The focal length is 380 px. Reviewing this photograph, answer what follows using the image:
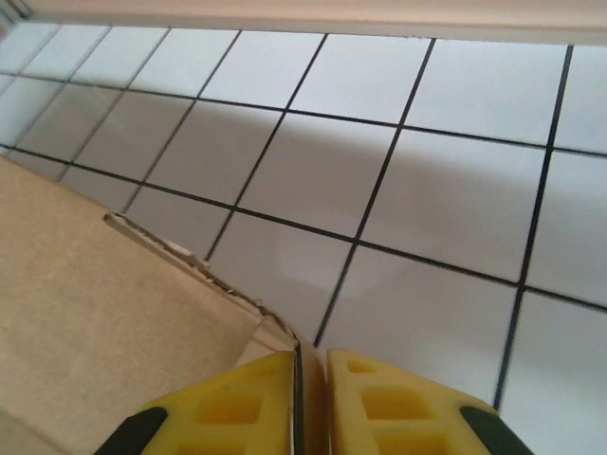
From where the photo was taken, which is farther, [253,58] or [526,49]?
[253,58]

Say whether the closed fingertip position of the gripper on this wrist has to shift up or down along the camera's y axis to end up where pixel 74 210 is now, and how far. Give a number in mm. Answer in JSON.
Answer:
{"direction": "up", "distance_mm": 40}

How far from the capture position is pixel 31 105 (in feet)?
1.426

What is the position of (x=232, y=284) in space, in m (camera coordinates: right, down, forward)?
(-0.049, 0.037, 0.259)

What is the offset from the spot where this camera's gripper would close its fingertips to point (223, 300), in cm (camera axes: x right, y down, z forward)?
(-2.1, -1.8, -0.3)

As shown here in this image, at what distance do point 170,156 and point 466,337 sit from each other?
10.82 inches

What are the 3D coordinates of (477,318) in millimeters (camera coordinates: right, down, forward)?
(98, 49, 209)

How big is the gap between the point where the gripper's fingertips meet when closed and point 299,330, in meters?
0.141

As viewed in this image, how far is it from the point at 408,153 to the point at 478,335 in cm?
13.3

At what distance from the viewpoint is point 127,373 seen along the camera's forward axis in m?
0.080

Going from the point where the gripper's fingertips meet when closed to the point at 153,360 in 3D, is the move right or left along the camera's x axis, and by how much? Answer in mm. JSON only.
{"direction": "left", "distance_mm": 35}

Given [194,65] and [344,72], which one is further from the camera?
[194,65]

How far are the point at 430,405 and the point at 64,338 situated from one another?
0.075 meters

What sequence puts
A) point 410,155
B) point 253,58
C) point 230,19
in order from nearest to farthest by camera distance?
1. point 410,155
2. point 253,58
3. point 230,19

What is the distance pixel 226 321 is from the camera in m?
0.088

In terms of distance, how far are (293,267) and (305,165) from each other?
84 millimetres

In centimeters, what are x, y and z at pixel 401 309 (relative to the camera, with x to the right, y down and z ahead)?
(5.8, 4.6, 22.2)

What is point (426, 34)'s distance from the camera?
320mm

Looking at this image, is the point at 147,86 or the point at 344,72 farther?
the point at 147,86

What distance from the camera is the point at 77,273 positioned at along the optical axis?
0.086 meters

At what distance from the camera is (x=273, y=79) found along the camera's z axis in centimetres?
34.5

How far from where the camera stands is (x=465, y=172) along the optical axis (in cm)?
25.1

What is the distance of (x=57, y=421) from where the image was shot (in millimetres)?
74

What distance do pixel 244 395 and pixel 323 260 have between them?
0.594 feet

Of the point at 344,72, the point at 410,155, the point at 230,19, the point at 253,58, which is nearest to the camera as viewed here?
the point at 410,155

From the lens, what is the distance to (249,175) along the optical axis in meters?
0.299

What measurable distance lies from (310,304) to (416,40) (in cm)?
24.5
